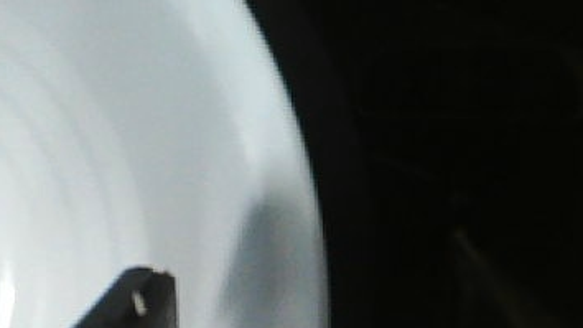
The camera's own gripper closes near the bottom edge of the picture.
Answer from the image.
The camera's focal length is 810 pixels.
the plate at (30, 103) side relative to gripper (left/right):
left
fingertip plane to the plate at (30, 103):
3.8 cm
